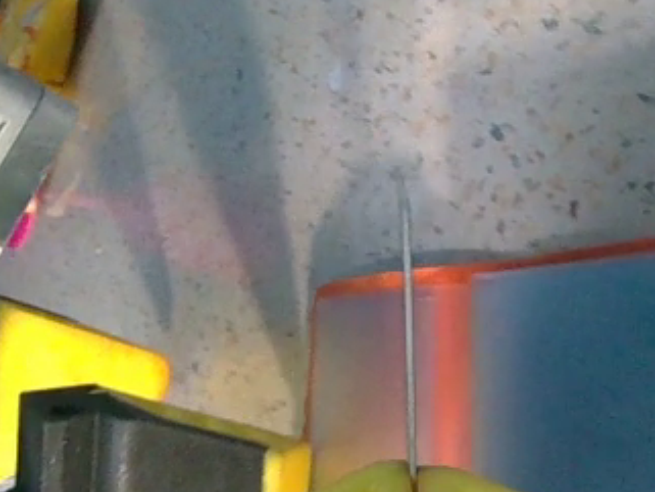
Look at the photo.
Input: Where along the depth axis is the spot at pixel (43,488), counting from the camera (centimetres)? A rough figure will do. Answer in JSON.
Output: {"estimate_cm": 15}
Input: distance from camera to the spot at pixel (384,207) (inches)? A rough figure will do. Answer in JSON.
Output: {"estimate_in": 8}
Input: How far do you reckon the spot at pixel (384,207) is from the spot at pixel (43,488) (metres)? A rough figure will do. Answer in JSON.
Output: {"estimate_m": 0.10}
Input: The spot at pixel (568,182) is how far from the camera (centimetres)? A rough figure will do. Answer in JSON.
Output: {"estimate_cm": 16}
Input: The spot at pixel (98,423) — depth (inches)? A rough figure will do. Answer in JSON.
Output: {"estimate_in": 6}
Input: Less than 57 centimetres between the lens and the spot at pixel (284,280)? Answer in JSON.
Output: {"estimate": true}
